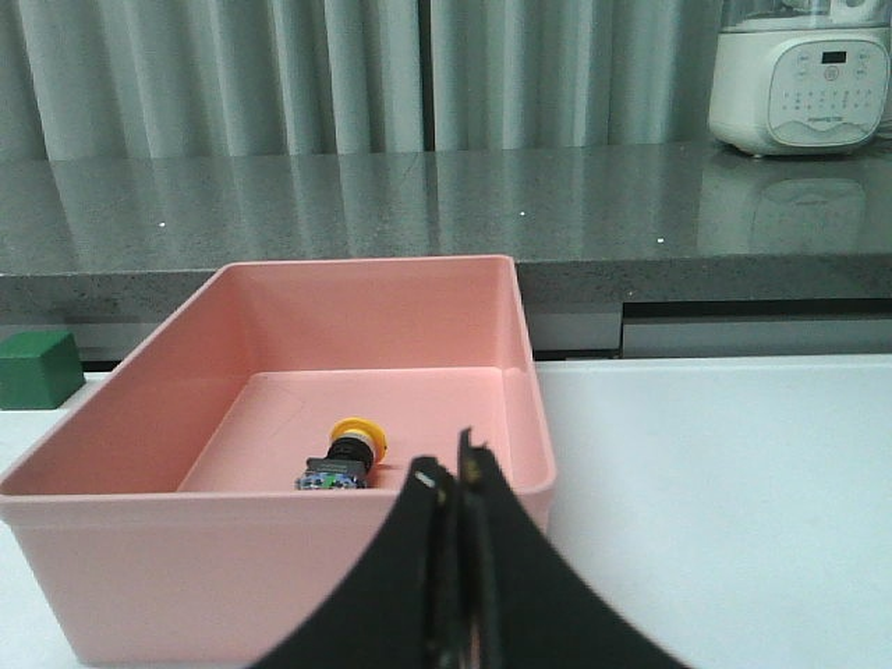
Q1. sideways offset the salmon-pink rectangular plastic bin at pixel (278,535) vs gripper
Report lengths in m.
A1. 0.073 m to the left.

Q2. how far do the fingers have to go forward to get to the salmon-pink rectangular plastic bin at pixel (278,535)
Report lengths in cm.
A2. 14.2 cm.

